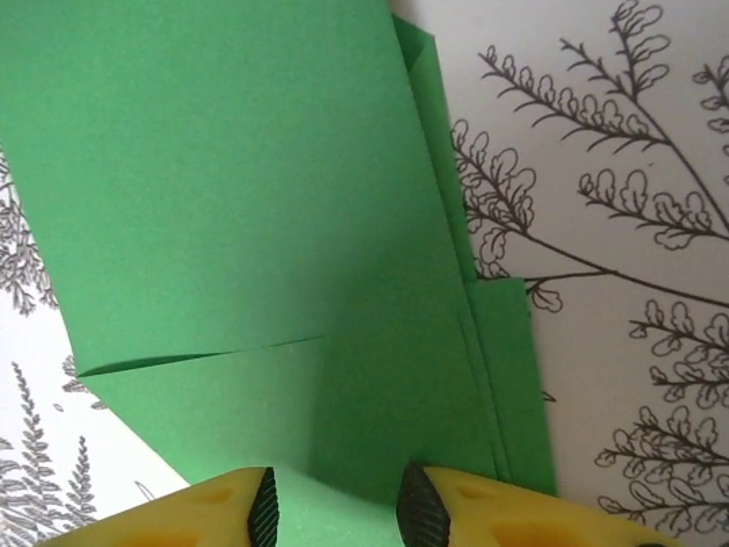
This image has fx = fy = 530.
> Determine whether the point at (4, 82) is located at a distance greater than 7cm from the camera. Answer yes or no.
yes
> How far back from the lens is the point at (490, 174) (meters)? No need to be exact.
0.08m
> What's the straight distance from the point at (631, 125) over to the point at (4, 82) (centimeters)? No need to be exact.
13cm
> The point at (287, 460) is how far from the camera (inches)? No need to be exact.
4in
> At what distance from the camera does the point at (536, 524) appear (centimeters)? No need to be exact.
7cm
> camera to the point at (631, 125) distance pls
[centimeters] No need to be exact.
7cm
